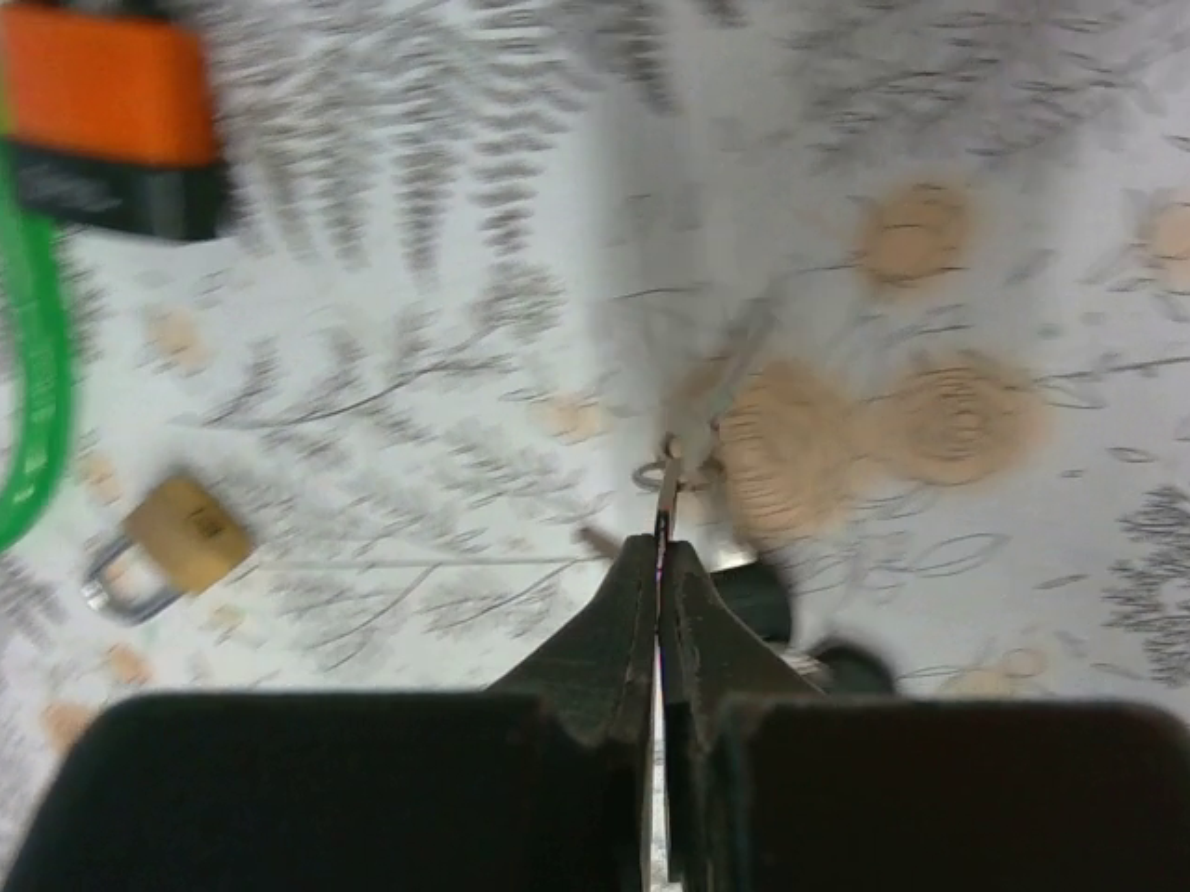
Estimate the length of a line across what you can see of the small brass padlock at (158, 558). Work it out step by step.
Real size ~ 2.7 cm
Edges: (123, 523), (193, 593)
Apparent size = sqrt((193 - 123)**2 + (593 - 523)**2) = 99 px
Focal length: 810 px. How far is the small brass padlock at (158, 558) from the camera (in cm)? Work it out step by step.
Depth = focal length * real size / apparent size = 810 * 2.7 / 99 = 22.1 cm
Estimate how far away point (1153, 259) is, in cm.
14.2
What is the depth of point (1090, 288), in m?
0.147
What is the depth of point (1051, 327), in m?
0.151
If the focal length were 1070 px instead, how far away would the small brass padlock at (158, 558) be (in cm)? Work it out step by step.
Depth = focal length * real size / apparent size = 1070 * 2.7 / 99 = 29.2 cm
